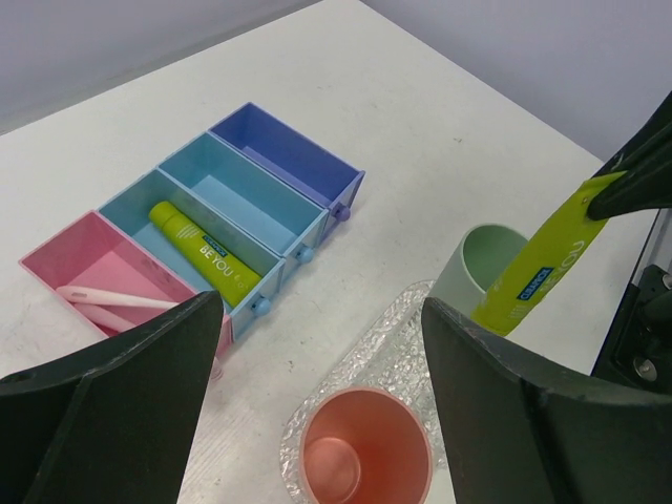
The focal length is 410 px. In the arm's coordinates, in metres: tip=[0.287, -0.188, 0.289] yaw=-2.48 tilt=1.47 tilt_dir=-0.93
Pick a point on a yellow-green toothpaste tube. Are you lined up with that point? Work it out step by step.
Yellow-green toothpaste tube: at (227, 273)
Spot straight below the gripper: (267, 438)
Error right in the picture ~ -0.059 m
Error up in the picture ~ 0.150 m
Picture right, in the arm's axes = (cos(yaw), sin(yaw)) = (cos(-2.48), sin(-2.48)) = (-0.789, -0.614)
Picture up, in the arm's axes = (-sin(yaw), cos(yaw)) = (0.614, -0.789)
Move = error right * picture right + error up * picture up = -0.059 * (-0.789, -0.614) + 0.150 * (0.614, -0.789) = (0.139, -0.082) m
Goal = tip + move = (0.287, -0.188) + (0.139, -0.082) = (0.426, -0.270) m
Distance to move = sqrt(0.139**2 + (-0.082)**2) = 0.161 m
Lined up (within 0.02 m)? 0.161 >= 0.02, so no
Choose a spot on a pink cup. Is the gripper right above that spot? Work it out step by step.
Pink cup: at (364, 454)
Spot straight below the gripper: (267, 438)
Error right in the picture ~ 0.084 m
Error up in the picture ~ -0.013 m
Picture right, in the arm's axes = (cos(yaw), sin(yaw)) = (cos(-2.48), sin(-2.48)) = (-0.789, -0.614)
Picture up, in the arm's axes = (-sin(yaw), cos(yaw)) = (0.614, -0.789)
Move = error right * picture right + error up * picture up = 0.084 * (-0.789, -0.614) + (-0.013) * (0.614, -0.789) = (-0.074, -0.041) m
Goal = tip + move = (0.287, -0.188) + (-0.074, -0.041) = (0.213, -0.229) m
Distance to move = sqrt((-0.074)**2 + (-0.041)**2) = 0.085 m
Lined up (within 0.02 m)? 0.085 >= 0.02, so no
